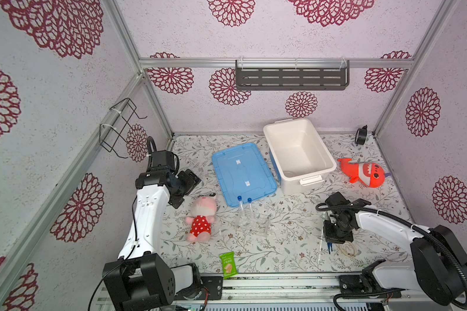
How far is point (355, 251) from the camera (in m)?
0.836
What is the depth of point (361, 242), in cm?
85.8
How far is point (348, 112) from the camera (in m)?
1.184
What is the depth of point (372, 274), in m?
0.651
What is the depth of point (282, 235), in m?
0.877
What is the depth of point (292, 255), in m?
0.830
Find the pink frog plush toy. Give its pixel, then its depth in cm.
(201, 218), 85.7 cm
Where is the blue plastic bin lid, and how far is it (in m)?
(242, 175), 1.035 m
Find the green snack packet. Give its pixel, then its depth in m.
(229, 269), 0.786 m
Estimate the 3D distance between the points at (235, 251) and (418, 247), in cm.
61.0
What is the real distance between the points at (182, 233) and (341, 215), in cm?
62.2
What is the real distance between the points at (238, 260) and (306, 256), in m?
0.257
